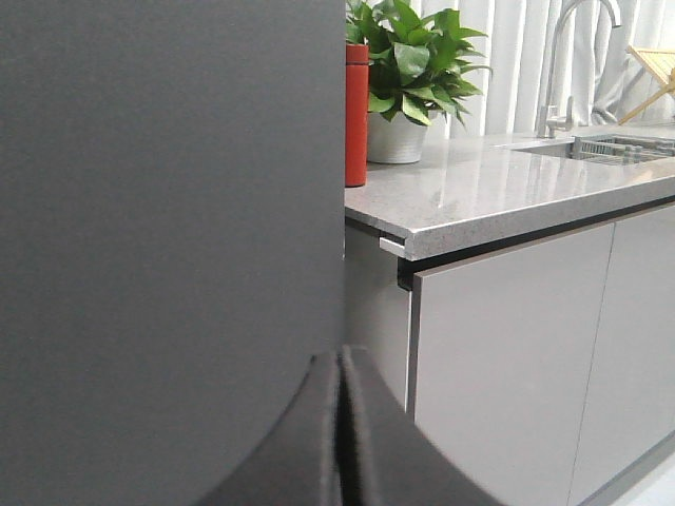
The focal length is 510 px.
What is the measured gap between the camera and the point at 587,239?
35.82 inches

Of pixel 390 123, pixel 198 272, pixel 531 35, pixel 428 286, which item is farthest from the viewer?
pixel 531 35

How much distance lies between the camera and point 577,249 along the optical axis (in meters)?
0.896

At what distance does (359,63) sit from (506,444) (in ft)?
2.296

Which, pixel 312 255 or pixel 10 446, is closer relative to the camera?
pixel 10 446

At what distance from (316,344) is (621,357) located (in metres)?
0.867

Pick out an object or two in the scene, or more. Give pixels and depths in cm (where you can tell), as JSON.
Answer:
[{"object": "faucet", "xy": [551, 74]}, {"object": "stone counter", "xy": [505, 190]}, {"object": "red bottle", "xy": [357, 111], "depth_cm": 86.0}, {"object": "potted plant", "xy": [405, 62], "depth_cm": 97.9}]

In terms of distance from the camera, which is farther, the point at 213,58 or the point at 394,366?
the point at 394,366

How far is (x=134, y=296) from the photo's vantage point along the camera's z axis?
39.8 centimetres

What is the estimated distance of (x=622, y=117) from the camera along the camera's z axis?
213.0cm

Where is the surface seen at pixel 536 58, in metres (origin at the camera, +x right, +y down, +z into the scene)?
(0.638, -0.602, 1.707)

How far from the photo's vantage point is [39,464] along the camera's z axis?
1.237ft

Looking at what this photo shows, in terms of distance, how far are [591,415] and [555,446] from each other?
12.5 centimetres

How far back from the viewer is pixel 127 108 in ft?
1.168

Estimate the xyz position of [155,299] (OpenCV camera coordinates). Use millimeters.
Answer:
(-148, 46, 411)

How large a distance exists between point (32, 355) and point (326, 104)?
11.92 inches

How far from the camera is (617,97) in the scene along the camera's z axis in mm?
2100

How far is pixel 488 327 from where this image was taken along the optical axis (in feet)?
2.638
